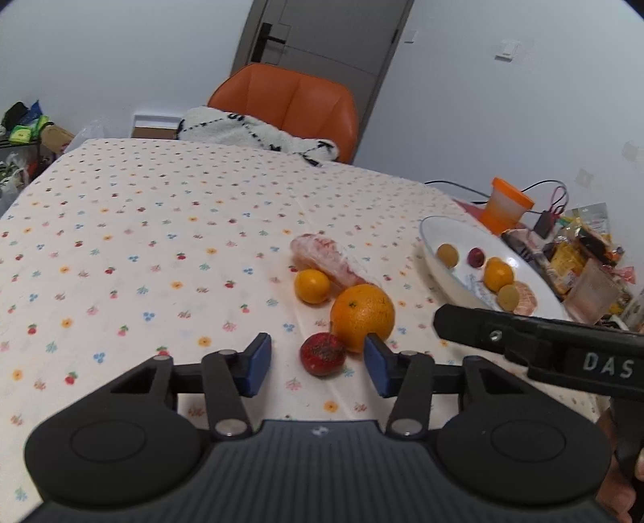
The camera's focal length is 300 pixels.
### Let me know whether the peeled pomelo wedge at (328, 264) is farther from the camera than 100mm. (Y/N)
Y

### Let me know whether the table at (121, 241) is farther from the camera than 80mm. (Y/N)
Y

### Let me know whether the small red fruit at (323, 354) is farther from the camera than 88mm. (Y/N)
Y

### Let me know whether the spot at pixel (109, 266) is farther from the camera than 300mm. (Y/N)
N

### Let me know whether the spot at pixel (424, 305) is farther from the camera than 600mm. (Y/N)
N

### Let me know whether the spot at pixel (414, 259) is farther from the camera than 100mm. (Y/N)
Y

